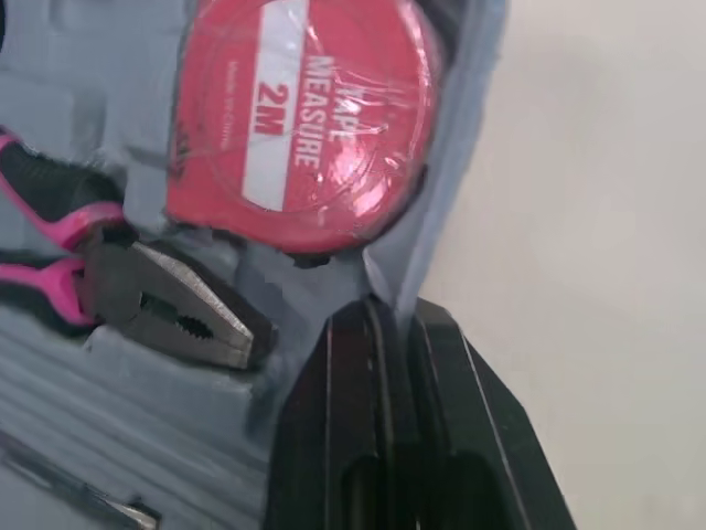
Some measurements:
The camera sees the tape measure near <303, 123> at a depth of 0.086 meters.
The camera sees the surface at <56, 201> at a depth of 0.120 meters.
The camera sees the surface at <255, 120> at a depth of 0.088 meters.
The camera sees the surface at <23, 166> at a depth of 0.125 meters.
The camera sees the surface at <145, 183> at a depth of 0.116 meters.
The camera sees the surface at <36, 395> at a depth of 0.128 meters.
